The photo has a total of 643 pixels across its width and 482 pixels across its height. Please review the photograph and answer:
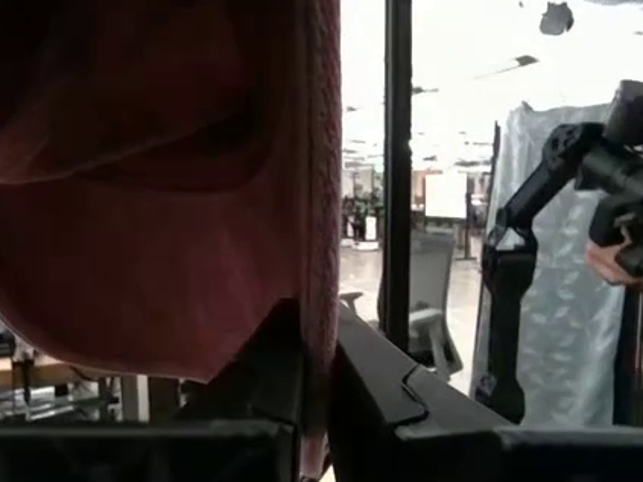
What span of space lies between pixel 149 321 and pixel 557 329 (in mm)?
2788

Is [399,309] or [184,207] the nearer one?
[184,207]

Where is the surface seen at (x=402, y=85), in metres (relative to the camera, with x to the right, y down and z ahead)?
(0.118, -0.232, 0.750)

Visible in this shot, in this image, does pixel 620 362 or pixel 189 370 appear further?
pixel 620 362

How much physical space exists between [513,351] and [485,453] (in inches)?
37.88

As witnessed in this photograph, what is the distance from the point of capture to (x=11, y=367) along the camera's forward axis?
138.1 cm

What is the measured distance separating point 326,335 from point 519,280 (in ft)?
2.81

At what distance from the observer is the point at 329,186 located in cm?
7.8

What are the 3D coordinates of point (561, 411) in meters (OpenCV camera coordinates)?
(1.226, 0.877, 2.653)

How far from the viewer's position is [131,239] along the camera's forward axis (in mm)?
152

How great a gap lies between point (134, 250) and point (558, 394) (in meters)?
2.92

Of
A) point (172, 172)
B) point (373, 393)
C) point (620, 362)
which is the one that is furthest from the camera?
point (620, 362)

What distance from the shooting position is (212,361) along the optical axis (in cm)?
15.4

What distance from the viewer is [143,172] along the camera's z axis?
0.479ft

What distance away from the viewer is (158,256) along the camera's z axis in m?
0.15

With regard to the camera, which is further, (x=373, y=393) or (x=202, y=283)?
(x=202, y=283)

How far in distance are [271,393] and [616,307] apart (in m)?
2.74

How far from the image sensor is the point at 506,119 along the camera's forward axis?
8.952 ft

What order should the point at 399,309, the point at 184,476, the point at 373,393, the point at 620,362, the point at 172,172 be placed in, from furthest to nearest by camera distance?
1. the point at 620,362
2. the point at 399,309
3. the point at 172,172
4. the point at 373,393
5. the point at 184,476

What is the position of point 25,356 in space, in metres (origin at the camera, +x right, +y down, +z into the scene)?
(-0.914, 0.357, 1.424)

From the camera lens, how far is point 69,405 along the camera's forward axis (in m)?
2.18

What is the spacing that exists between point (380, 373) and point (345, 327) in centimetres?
1.8

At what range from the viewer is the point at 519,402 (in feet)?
3.09
